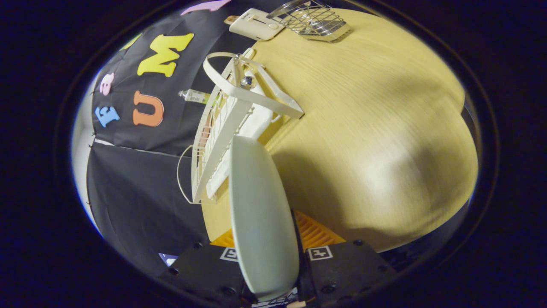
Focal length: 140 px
- Now determine: the point at (174, 231) or the point at (293, 134), which is farther from the camera?
= point at (174, 231)
- How far away does the point at (352, 72) sit from the point where this was shot in centimetres? A rough figure will do. Number only.
= 11
- Is the point at (323, 100) nearer than 5.6 cm to the camera or not?
= No
- How far back from the lens is the point at (350, 73) in centimetres? A rough figure will do. Number only.
= 11
- From the viewpoint of this shot, is the point at (351, 72) under 20 cm away?
= Yes
- What distance separates the point at (349, 85) from the camera in centimetres? A rough figure will do. Number only.
= 11
- How far would I have to move to get from the point at (174, 231) to the point at (351, 72) in a straight line in centimetres? A rough figure will do. Number only.
= 122
